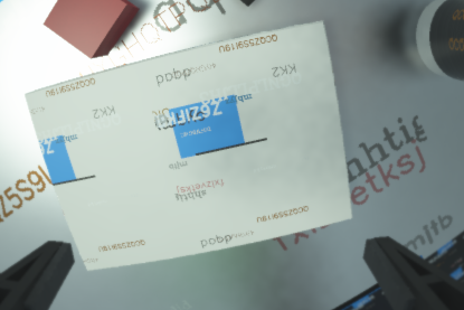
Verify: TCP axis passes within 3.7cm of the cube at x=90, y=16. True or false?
False.
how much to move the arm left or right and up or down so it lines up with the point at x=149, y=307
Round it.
Left 5cm, then down 12cm.
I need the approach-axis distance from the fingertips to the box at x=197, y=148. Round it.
About 9cm.
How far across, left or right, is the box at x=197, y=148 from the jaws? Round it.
Left 1cm.
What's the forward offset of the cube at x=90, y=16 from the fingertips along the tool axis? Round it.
About 9cm.
